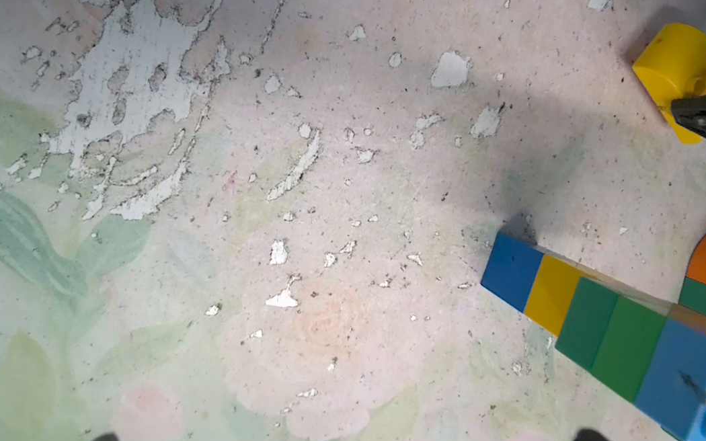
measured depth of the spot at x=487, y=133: 0.251 m.
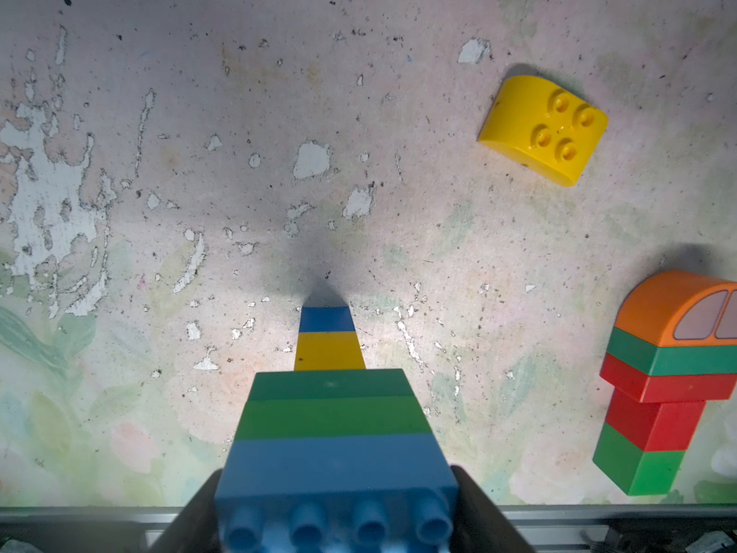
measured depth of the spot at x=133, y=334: 0.183 m.
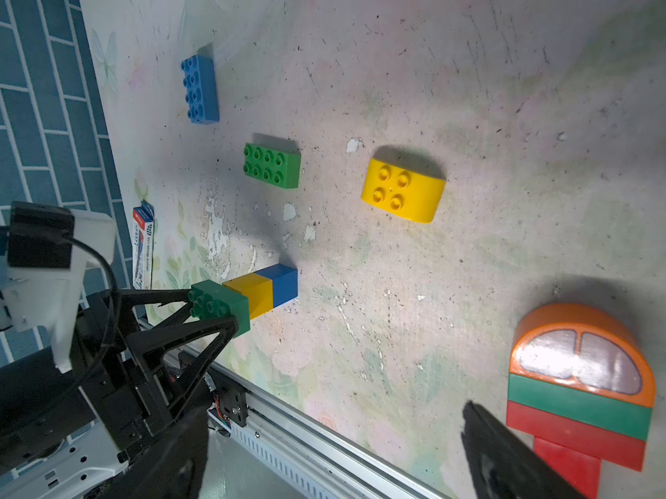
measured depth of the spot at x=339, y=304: 0.293 m.
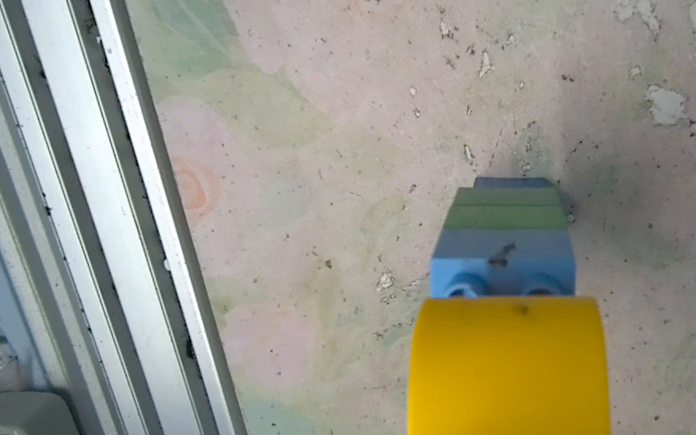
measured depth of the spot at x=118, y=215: 0.297 m.
